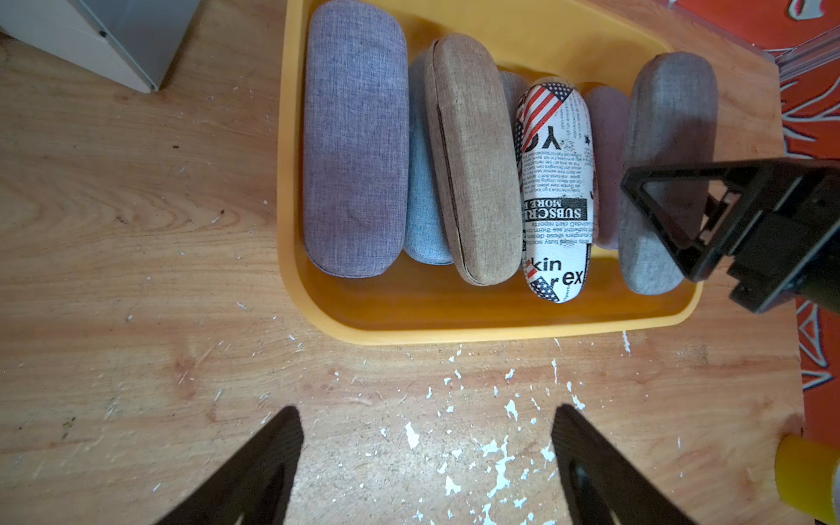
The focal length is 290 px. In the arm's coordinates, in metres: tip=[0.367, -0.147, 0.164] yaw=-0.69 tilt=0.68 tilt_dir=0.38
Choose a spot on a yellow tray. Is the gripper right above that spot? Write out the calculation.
Yellow tray: at (561, 37)
Spot straight below the gripper: (356, 346)
Offset right in the image: about 0.164 m
Offset up in the image: about 0.248 m
Image right, in the arm's axes = (cos(yaw), sin(yaw)) = (cos(-0.69), sin(-0.69)) = (0.771, -0.637)
Image up, in the arm's axes = (-sin(yaw), cos(yaw)) = (0.637, 0.771)
Move = offset right * image right + offset up * image up = 0.164 * (0.771, -0.637) + 0.248 * (0.637, 0.771) = (0.284, 0.087) m
Goal = tip + move = (0.367, -0.147) + (0.284, 0.087) = (0.651, -0.060) m
Length of the move = sqrt(0.284^2 + 0.087^2) = 0.297 m
Lined up (within 0.02 m)? 0.297 >= 0.02, so no
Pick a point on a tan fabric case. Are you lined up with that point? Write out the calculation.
Tan fabric case: at (474, 157)
Spot straight below the gripper: (356, 346)
Offset right in the image: about 0.059 m
Offset up in the image: about 0.119 m
Image right, in the arm's axes = (cos(yaw), sin(yaw)) = (cos(-0.69), sin(-0.69)) = (0.771, -0.637)
Image up, in the arm's axes = (-sin(yaw), cos(yaw)) = (0.637, 0.771)
Move = offset right * image right + offset up * image up = 0.059 * (0.771, -0.637) + 0.119 * (0.637, 0.771) = (0.121, 0.054) m
Goal = tip + move = (0.367, -0.147) + (0.121, 0.054) = (0.488, -0.093) m
Length of the move = sqrt(0.121^2 + 0.054^2) = 0.133 m
Lined up (within 0.02 m)? 0.133 >= 0.02, so no
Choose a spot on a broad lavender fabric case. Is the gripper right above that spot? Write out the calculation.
Broad lavender fabric case: at (357, 62)
Spot straight below the gripper: (356, 346)
Offset right in the image: about -0.014 m
Offset up in the image: about 0.168 m
Image right, in the arm's axes = (cos(yaw), sin(yaw)) = (cos(-0.69), sin(-0.69)) = (0.771, -0.637)
Image up, in the arm's axes = (-sin(yaw), cos(yaw)) = (0.637, 0.771)
Move = offset right * image right + offset up * image up = -0.014 * (0.771, -0.637) + 0.168 * (0.637, 0.771) = (0.096, 0.138) m
Goal = tip + move = (0.367, -0.147) + (0.096, 0.138) = (0.463, -0.009) m
Length of the move = sqrt(0.096^2 + 0.138^2) = 0.168 m
Lined up (within 0.02 m)? 0.168 >= 0.02, so no
